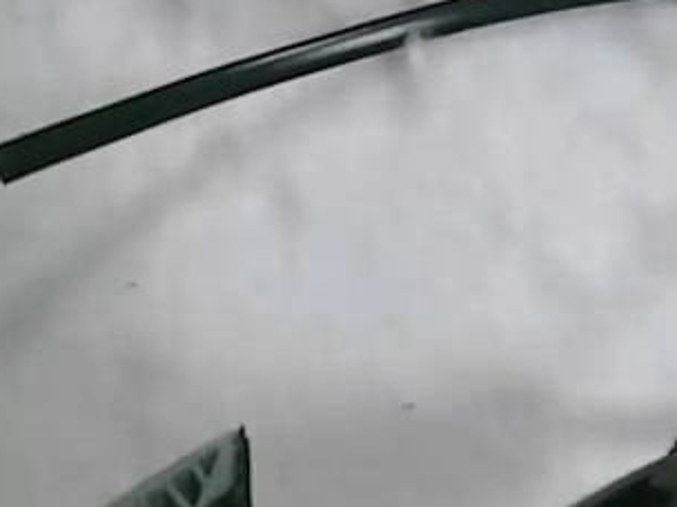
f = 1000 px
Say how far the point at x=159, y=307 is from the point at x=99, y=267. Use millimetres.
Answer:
13 millimetres
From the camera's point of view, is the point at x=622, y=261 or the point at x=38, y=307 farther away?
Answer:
the point at x=38, y=307
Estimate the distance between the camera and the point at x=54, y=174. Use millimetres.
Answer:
170 millimetres
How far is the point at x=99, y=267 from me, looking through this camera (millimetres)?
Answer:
166 millimetres
